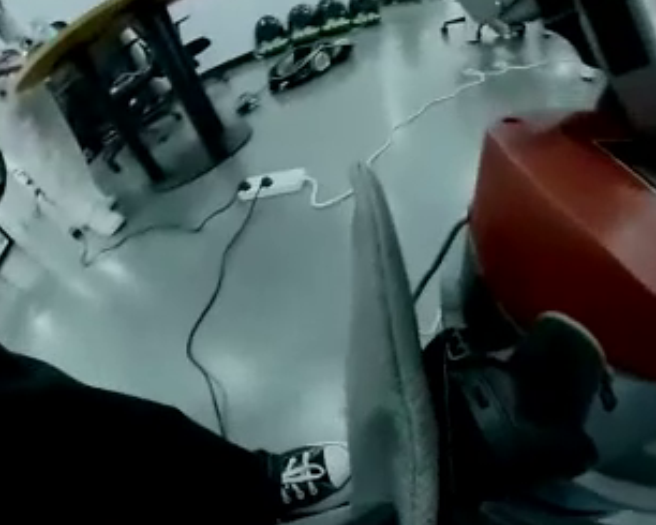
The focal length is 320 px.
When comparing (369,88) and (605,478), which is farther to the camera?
(369,88)

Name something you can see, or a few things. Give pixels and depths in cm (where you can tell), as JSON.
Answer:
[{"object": "thin grey dust bag", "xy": [386, 453]}, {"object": "round table", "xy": [138, 11]}, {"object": "black round fitting", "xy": [539, 384], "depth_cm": 9.5}]

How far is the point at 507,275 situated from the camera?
139 millimetres

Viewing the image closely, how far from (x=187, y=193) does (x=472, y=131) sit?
1146 millimetres

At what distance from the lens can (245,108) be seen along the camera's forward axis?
6.640 ft

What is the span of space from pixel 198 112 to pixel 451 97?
3.584ft

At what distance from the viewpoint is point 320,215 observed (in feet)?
3.181

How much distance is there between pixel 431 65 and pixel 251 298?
1735 millimetres

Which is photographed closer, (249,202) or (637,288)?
(637,288)

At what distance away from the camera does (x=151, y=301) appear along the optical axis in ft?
3.289

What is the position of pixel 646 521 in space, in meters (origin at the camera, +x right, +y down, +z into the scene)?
(0.438, 0.357, 0.211)

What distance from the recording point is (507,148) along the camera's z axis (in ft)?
0.457

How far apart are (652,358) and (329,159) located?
1201 millimetres

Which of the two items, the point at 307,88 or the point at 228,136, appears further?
the point at 307,88

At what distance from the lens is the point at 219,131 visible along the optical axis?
167.6 centimetres

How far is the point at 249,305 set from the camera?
81.6cm

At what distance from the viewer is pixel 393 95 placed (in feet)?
4.990

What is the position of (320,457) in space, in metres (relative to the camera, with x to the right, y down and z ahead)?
(-0.026, 0.299, 0.454)
